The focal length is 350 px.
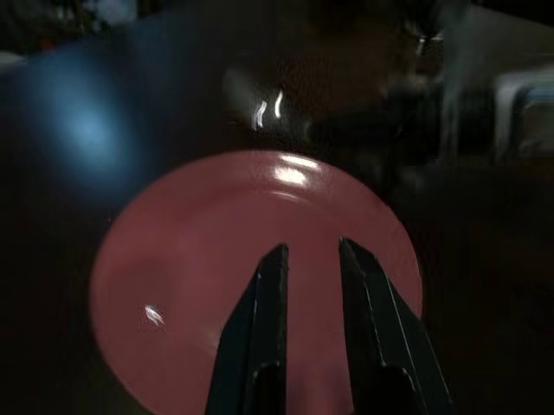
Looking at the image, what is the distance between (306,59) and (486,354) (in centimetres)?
38.6

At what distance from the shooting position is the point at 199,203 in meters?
0.28

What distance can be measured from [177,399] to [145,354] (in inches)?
1.24

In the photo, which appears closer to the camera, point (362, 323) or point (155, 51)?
point (362, 323)

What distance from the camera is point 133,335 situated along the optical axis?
200 millimetres

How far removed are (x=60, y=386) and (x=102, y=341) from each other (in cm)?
2.9

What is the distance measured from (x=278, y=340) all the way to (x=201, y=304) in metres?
0.17

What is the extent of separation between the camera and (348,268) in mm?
99

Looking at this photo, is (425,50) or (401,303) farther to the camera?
(425,50)

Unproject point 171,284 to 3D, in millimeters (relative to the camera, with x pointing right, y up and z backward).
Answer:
(-71, -51, -229)

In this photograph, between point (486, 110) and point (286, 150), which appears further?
point (286, 150)

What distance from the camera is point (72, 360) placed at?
7.67 inches

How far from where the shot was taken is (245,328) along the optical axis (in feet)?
0.24

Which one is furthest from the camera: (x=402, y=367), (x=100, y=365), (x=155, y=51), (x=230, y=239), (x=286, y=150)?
(x=155, y=51)

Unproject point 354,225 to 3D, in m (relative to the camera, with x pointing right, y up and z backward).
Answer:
(0.058, -0.014, -0.270)

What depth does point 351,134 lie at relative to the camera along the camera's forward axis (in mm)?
282

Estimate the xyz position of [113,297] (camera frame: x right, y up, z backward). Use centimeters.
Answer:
(-10.2, -5.6, -21.4)

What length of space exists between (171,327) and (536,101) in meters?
0.26

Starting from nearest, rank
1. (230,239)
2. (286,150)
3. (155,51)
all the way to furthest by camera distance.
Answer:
(230,239) < (286,150) < (155,51)

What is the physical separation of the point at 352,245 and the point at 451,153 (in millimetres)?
180

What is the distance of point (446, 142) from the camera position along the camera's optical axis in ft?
0.80

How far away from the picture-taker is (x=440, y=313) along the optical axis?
0.23 metres

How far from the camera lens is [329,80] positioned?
0.42 metres
